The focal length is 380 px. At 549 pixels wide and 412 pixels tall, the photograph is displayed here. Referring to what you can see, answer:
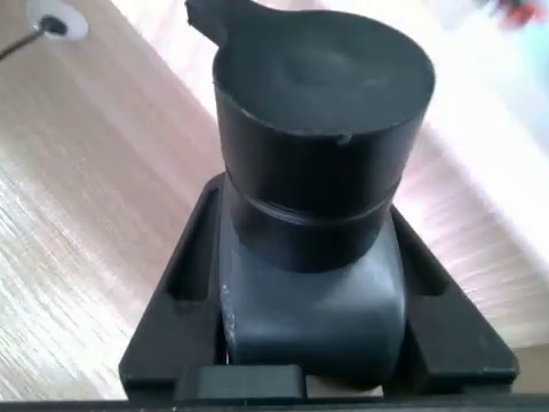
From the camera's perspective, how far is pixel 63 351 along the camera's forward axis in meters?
0.26

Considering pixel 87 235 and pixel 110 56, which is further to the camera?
pixel 110 56

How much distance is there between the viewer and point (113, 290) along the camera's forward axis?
299 mm

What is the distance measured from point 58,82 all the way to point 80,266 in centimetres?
18.9

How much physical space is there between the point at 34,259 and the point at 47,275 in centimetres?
1.5

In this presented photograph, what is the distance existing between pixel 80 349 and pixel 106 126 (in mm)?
213

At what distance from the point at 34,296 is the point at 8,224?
5.9 cm

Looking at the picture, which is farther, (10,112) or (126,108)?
(126,108)

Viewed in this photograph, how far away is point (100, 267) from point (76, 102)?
0.17m

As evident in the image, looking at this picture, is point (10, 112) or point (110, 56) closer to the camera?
point (10, 112)

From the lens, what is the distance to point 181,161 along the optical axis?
0.41 metres

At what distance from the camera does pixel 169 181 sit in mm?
384

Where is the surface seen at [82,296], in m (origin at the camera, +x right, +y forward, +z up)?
(-0.149, 0.282, -0.071)

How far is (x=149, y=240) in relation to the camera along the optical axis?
1.113ft

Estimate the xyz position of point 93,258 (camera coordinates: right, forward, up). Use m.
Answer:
(-0.150, 0.299, -0.043)

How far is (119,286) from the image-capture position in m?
0.30

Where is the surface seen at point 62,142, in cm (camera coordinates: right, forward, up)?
(-19.3, 32.7, 5.8)

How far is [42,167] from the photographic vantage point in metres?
0.30

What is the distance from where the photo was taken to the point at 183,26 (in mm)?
392

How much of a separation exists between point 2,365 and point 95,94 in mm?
262

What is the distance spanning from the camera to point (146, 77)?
0.43m
